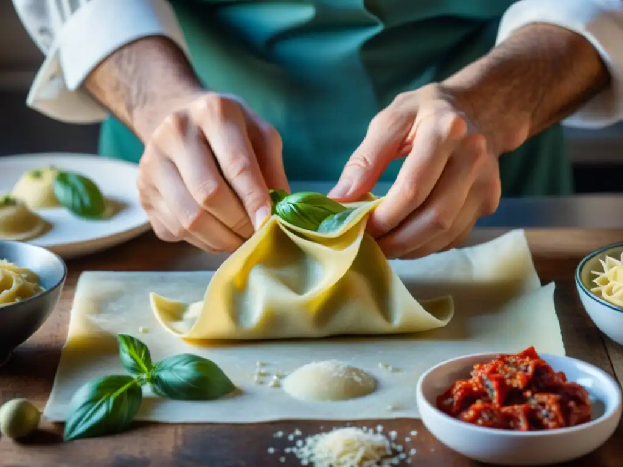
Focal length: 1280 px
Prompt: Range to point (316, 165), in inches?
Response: 39.3 in

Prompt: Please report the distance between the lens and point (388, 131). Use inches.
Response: 29.3 in

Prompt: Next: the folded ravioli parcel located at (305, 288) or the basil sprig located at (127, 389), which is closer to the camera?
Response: The basil sprig

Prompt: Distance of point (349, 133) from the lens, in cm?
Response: 97.3 cm

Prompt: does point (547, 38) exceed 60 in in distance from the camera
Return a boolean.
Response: False

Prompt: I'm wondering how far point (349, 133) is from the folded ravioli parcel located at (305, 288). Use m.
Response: 0.269 m

